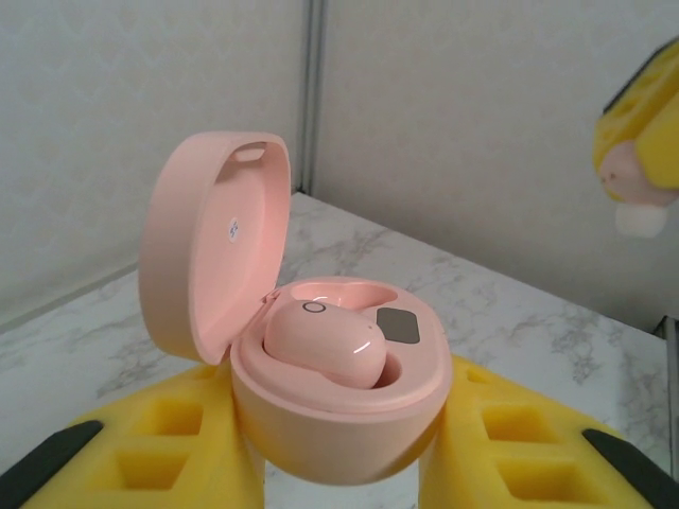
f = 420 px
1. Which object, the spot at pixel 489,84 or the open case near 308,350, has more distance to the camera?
the spot at pixel 489,84
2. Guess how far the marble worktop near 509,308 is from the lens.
64.6 cm
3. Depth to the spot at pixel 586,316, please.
64.7 cm
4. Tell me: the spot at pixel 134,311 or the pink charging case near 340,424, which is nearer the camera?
the pink charging case near 340,424
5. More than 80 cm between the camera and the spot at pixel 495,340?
no
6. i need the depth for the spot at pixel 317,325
6.6 cm
